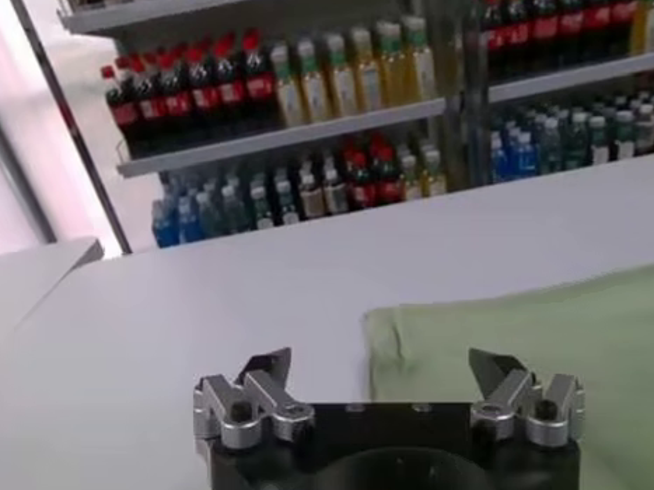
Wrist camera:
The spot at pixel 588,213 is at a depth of 400mm.
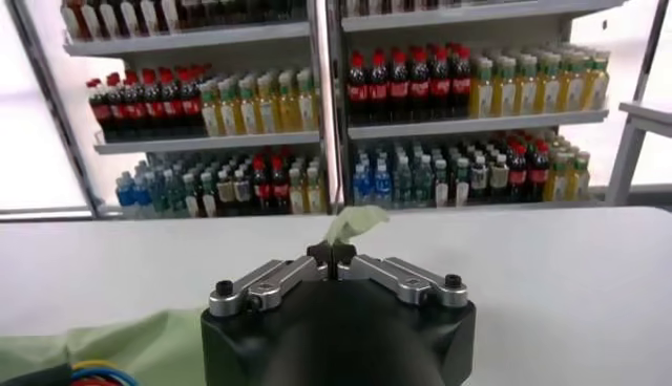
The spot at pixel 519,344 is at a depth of 262mm.
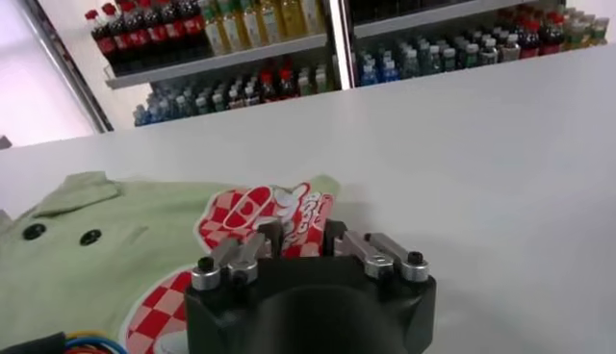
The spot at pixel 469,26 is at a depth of 1297mm.
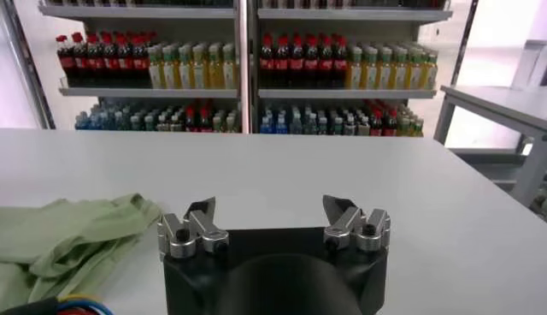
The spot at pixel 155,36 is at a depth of 1498mm.
